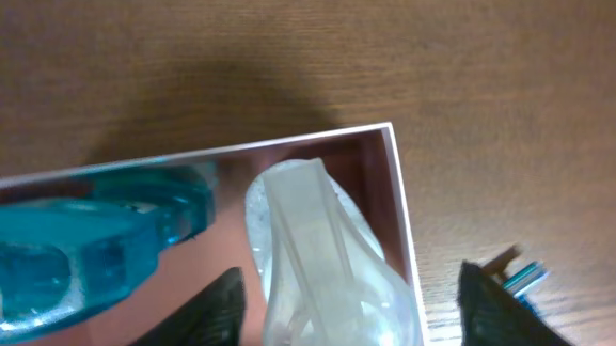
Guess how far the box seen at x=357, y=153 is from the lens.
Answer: 0.239 meters
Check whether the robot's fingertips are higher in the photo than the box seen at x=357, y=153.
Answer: No
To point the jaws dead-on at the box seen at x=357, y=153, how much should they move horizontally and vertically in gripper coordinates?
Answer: 0.012 meters right, 0.025 meters down
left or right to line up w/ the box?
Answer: Right
